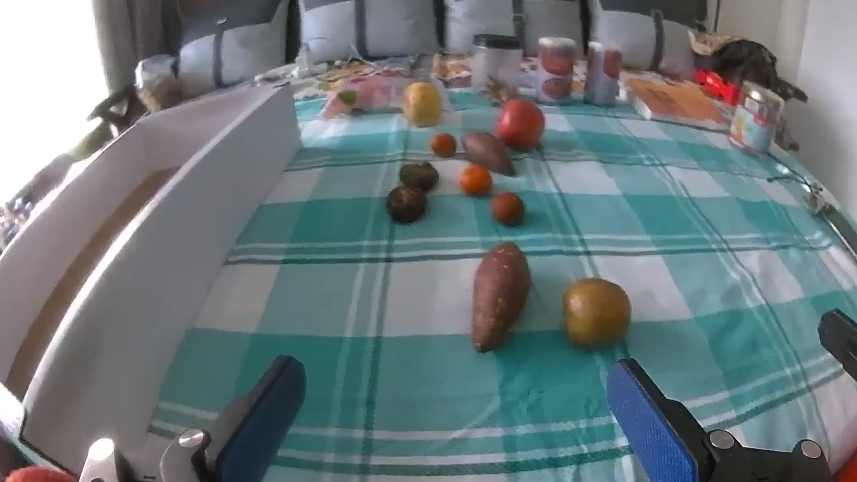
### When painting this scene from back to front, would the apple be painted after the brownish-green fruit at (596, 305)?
No

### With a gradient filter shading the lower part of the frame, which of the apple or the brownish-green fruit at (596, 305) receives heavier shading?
The brownish-green fruit

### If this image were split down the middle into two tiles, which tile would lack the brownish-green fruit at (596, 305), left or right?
Left

